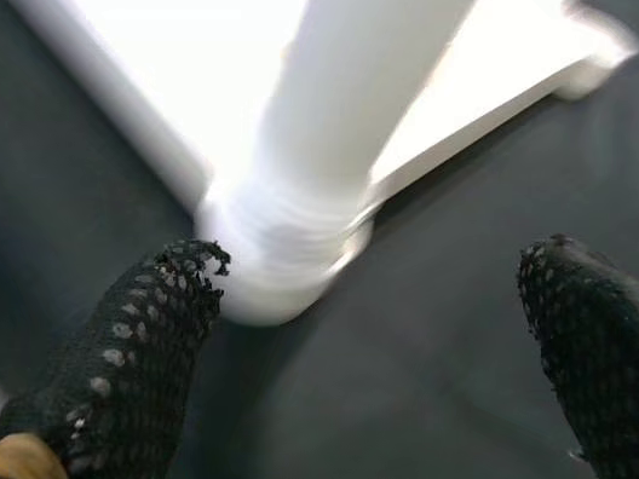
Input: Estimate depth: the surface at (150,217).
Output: Maybe 18.1cm.
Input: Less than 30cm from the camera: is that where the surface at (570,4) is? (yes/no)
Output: No.
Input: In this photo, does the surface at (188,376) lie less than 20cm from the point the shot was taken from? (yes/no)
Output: Yes.
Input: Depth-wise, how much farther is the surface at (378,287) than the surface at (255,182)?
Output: by 6.6cm
